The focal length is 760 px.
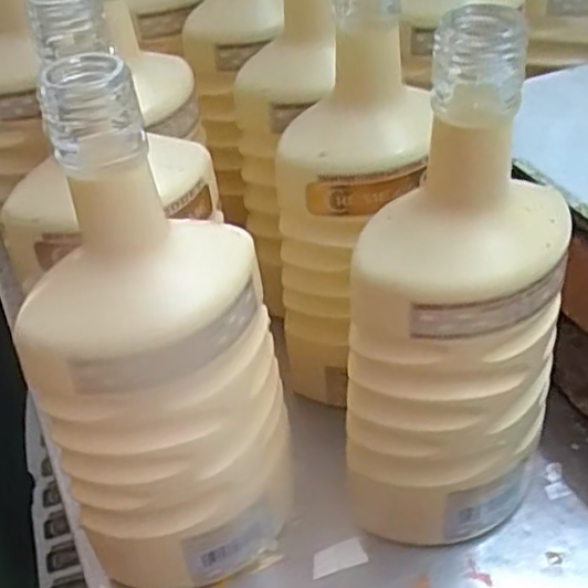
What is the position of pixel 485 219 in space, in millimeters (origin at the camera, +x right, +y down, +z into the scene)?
(71, -28, 281)

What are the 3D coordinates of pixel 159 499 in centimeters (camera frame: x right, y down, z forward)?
(-5.8, 8.9, 32.9)

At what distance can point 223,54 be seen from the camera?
469mm

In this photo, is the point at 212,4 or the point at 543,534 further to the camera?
the point at 212,4

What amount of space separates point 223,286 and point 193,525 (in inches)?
4.76

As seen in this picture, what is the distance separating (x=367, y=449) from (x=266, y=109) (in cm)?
19.0

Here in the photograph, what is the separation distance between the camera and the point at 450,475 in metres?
0.34

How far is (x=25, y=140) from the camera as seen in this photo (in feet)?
1.49

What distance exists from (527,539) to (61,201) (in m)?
0.28

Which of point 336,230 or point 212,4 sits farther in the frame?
point 212,4

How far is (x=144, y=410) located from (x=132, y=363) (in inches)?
0.95

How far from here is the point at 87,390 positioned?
28.4cm

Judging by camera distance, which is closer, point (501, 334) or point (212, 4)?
point (501, 334)

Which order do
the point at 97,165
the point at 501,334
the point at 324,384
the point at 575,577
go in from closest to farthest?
the point at 97,165 → the point at 501,334 → the point at 575,577 → the point at 324,384

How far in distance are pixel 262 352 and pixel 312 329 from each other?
10.1 cm

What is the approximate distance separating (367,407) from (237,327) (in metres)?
0.08

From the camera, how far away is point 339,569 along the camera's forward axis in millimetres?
383

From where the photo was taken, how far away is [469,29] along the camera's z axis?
0.833 ft

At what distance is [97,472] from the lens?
0.32 metres

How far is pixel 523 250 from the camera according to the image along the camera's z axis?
0.926 feet

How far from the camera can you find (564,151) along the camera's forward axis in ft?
1.40

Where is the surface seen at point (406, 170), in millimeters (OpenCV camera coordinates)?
(52, -58, 353)

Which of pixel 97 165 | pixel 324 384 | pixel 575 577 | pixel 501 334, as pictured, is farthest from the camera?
pixel 324 384
